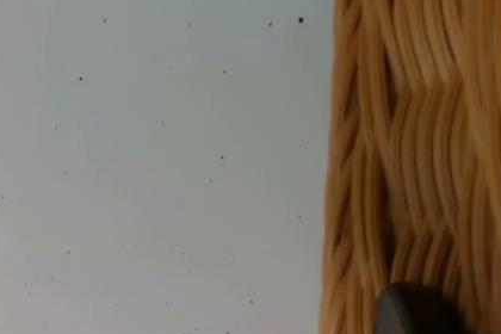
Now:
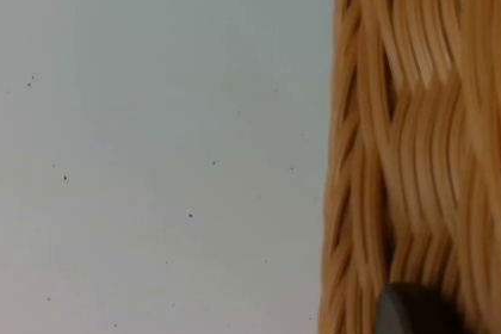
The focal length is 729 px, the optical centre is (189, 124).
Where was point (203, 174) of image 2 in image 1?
[91, 36]
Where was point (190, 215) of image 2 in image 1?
[78, 80]
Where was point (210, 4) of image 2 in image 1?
out of view
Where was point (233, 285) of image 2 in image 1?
[127, 152]
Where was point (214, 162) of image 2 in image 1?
[102, 23]
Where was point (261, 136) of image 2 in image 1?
out of view
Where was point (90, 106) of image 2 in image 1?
out of view
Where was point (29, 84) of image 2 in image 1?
out of view
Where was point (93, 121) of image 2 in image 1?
out of view
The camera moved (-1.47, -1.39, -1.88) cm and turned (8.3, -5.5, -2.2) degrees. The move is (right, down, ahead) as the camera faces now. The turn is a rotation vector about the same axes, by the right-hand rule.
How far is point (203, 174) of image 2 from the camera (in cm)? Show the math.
In image 1: (91, 36)
Lens distortion: small
Without the rotation = (91, 36) rotated by (-8.3, 5.5, 2.2) degrees = (163, 140)
Shift in x = 163 - 203 = -40 px
Pixels from centre = 163 - 189 = -26 px
Depth = (focal length * move right - pixels from centre * move ahead) / shift = (729 * (-1.47) - (-26) * (-1.88)) / (-40) = (-1071.63 - 48.88) / (-40) = -1120.51 / (-40) = 28.0 cm
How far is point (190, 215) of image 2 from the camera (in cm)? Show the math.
In image 1: (78, 80)
Lens distortion: small
Without the rotation = (78, 80) rotated by (-8.3, 5.5, 2.2) degrees = (149, 183)
Shift in x = 149 - 190 = -41 px
Pixels from centre = 149 - 189 = -40 px
Depth = (focal length * move right - pixels from centre * move ahead) / shift = (729 * (-1.47) - (-40) * (-1.88)) / (-41) = (-1071.63 - 75.2) / (-41) = -1146.83 / (-41) = 28.0 cm
